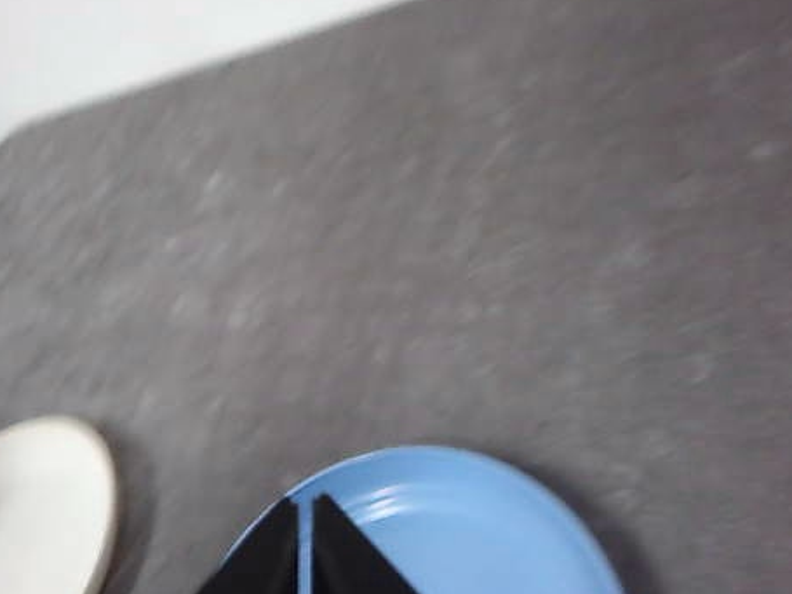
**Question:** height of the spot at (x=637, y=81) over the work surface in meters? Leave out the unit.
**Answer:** 0.000

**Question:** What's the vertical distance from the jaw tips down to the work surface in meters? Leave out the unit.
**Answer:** 0.229

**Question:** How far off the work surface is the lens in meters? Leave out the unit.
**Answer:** 0.328

